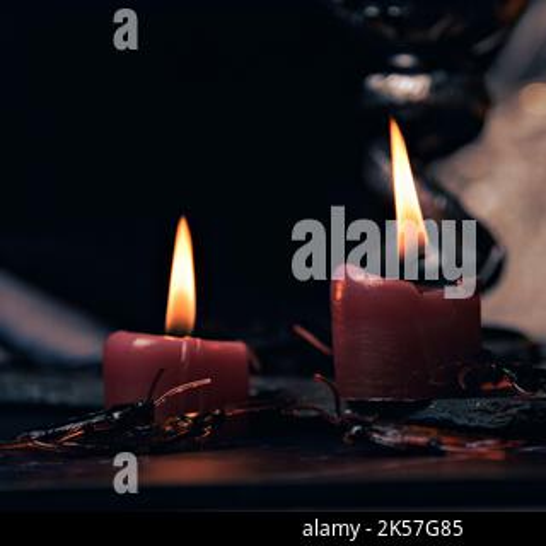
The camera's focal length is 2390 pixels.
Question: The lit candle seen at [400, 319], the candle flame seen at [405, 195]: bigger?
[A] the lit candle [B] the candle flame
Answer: A

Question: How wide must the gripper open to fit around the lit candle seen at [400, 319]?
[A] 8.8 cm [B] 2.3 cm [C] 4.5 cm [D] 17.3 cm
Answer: B

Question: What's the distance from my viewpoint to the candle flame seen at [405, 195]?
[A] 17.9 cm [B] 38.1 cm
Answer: B

